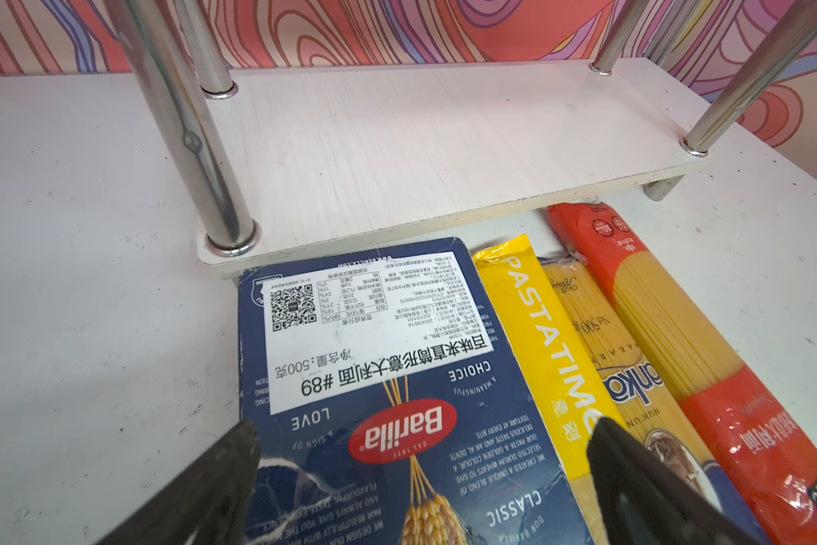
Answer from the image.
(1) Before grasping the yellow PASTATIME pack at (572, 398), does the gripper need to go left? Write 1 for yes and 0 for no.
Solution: 0
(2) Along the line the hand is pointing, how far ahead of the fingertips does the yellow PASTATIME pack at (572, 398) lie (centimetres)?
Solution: 8.7 centimetres
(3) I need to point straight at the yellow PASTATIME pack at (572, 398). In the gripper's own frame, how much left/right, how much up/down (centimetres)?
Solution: right by 9.6 centimetres, down by 8.6 centimetres
